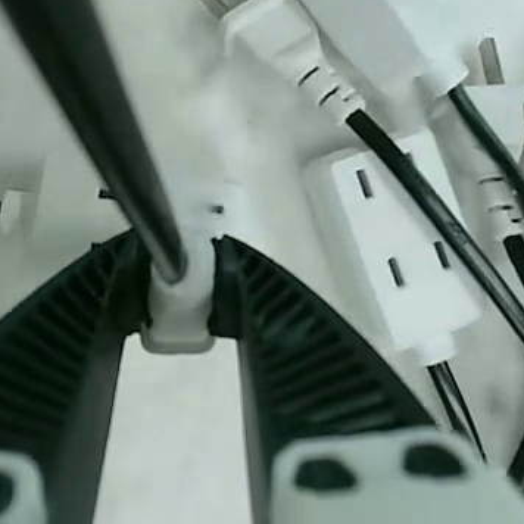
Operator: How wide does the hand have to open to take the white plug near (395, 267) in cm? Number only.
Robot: 2.7
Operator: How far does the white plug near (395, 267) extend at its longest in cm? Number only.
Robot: 5.6
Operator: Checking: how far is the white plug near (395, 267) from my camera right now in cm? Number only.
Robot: 15.4
